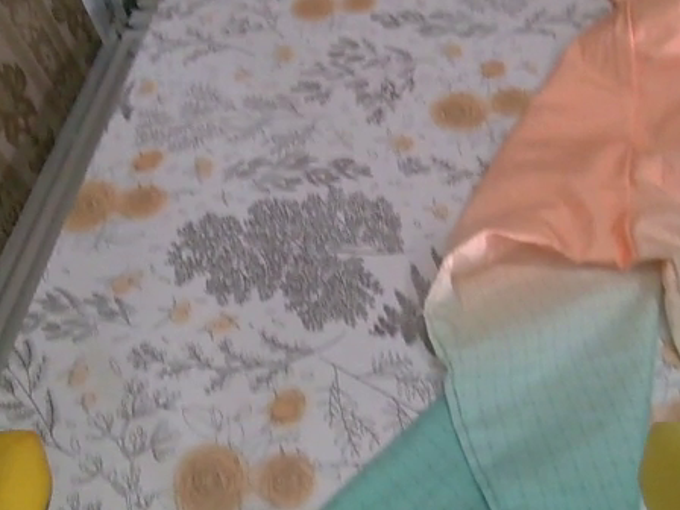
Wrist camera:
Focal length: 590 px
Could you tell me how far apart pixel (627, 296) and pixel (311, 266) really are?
0.188 m
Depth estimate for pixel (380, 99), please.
0.457 m
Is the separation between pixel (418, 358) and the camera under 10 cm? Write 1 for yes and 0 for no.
0
